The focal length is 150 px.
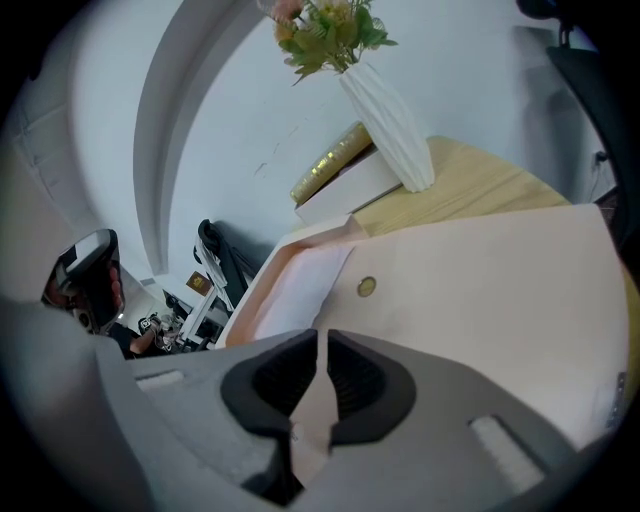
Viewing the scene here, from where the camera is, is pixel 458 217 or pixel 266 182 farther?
pixel 266 182

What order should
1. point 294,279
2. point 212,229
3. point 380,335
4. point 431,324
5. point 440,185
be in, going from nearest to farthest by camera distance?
point 431,324
point 380,335
point 440,185
point 294,279
point 212,229

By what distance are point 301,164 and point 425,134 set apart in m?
0.402

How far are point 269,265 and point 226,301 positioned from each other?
701 millimetres

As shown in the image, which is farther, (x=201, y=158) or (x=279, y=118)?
(x=201, y=158)

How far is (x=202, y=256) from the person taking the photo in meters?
0.713

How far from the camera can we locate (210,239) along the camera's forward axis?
656 mm

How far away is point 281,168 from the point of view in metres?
0.488

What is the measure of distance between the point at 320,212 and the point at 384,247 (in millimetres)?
201

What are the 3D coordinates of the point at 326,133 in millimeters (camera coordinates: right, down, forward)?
(19, -369, 383)

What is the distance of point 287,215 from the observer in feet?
2.066

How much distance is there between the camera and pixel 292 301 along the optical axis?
0.265 metres

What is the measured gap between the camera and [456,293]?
0.354ft

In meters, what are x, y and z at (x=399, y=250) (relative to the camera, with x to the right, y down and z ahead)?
(0.103, -0.007, 0.182)

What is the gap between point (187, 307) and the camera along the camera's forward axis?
6.230ft

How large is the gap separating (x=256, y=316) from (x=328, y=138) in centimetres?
52.2

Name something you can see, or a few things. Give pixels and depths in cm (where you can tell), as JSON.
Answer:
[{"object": "envelope", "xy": [480, 291]}, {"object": "sheet", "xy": [294, 284], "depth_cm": 29.1}, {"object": "clasp", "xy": [366, 286], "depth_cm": 18.8}]

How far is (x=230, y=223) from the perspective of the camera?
72.8 cm
